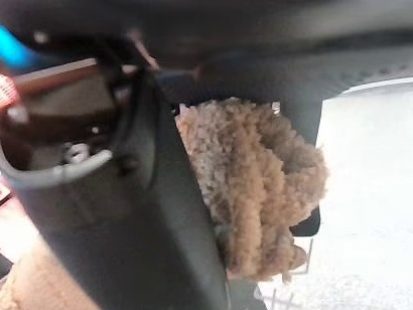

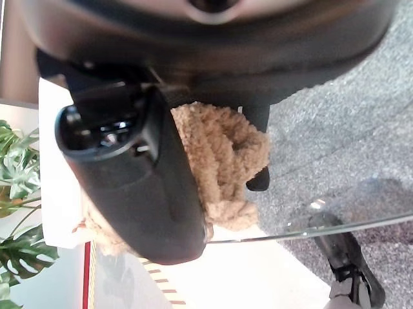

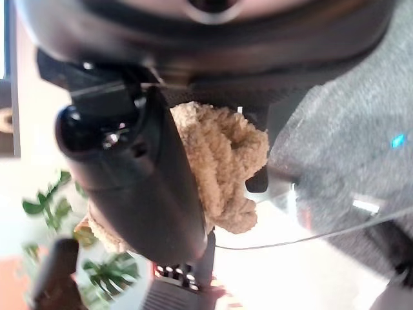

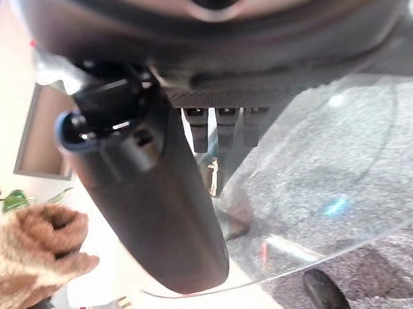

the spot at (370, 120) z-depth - 57.9 cm
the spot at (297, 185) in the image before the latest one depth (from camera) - 66.6 cm
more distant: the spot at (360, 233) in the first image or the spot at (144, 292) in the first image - the spot at (360, 233) in the first image
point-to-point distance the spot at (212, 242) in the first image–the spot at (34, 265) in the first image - 10.3 cm
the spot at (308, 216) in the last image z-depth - 59.7 cm
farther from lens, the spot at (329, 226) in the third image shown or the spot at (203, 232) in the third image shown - the spot at (329, 226) in the third image shown
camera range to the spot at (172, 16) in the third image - 4.1 cm
